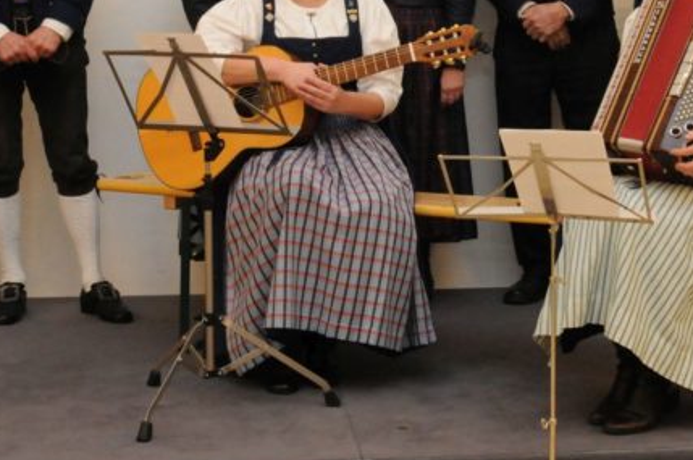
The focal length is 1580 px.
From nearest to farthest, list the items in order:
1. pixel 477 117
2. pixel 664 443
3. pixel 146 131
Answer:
pixel 664 443 < pixel 146 131 < pixel 477 117

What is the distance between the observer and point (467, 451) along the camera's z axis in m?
3.42

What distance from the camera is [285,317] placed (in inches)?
152

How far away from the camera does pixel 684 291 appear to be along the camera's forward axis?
3.54 metres

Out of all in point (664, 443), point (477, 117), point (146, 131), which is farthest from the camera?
point (477, 117)

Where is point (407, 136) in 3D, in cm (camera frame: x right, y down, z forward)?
(19, -29, 491)

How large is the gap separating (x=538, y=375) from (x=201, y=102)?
114 cm

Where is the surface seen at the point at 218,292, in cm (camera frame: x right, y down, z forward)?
(-36, 18, 458)

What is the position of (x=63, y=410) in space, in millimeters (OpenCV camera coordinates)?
(-656, 420, 3775)

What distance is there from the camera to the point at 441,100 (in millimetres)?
4931

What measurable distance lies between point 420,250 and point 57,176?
115 cm

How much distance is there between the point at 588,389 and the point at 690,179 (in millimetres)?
636

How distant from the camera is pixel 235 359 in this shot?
3.94m

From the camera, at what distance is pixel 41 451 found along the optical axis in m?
3.46

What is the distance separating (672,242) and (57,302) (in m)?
2.27

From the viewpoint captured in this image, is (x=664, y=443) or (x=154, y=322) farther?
(x=154, y=322)

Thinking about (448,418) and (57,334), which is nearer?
(448,418)

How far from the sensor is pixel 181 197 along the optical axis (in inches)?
162

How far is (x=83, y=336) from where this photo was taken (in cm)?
457

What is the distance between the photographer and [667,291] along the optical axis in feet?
11.6

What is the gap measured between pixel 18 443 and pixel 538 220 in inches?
48.5

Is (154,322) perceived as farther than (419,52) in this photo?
Yes

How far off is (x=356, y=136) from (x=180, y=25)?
121cm
